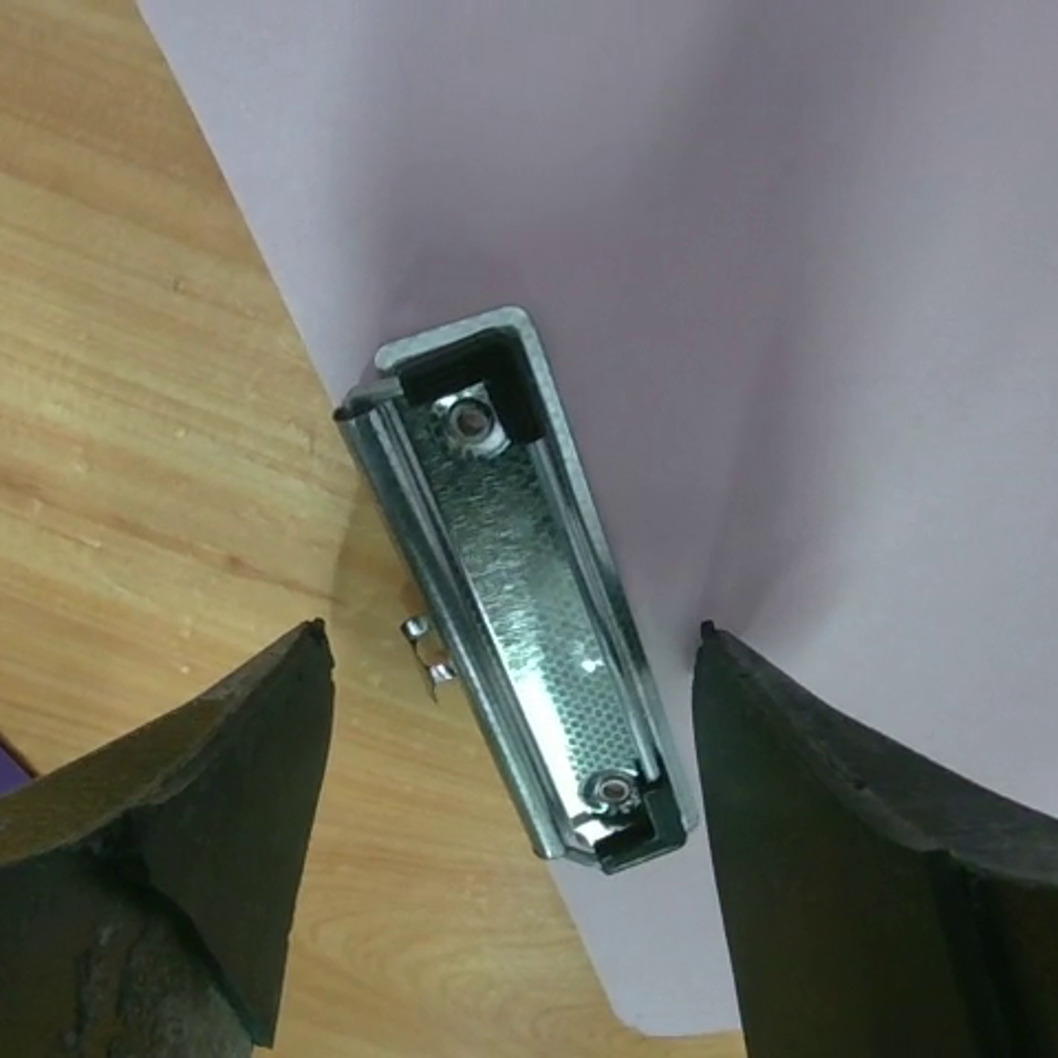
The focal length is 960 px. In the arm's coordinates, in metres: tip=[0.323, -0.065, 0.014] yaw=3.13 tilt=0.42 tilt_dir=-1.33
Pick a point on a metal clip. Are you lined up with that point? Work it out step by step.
Metal clip: pixel (516, 585)
Where the gripper would land: (510, 650)
Gap right in the image ≈ 0.001 m
Gap up in the image ≈ 0.014 m
Image right, in the arm's axes = (cos(yaw), sin(yaw)) = (cos(3.13), sin(3.13)) = (-1.000, 0.012)
Image up, in the arm's axes = (-sin(yaw), cos(yaw)) = (-0.012, -1.000)
Move = gap right × image right + gap up × image up = 0.001 × (-1.000, 0.012) + 0.014 × (-0.012, -1.000) = (-0.001, -0.014) m
Target = tip + move = (0.323, -0.065) + (-0.001, -0.014) = (0.322, -0.079) m
Distance to move = √((-0.001)² + (-0.014)²) = 0.014 m
Lined up (within 0.02 m)? 0.014 < 0.02, so yes
